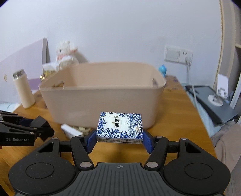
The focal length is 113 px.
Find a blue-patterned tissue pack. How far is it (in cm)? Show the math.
Pixel: (119, 126)
Opposite edges: (97, 126), (142, 129)
Size in pixels = √((142 - 97)² + (129 - 126)²) = 45 px
True size ≈ 5.6 cm
Depth = focal length × true size / size in pixels = 113 × 5.6 / 45 = 14.1 cm
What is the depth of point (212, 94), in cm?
48.4
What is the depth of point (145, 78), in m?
0.358
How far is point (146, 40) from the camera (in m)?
0.524
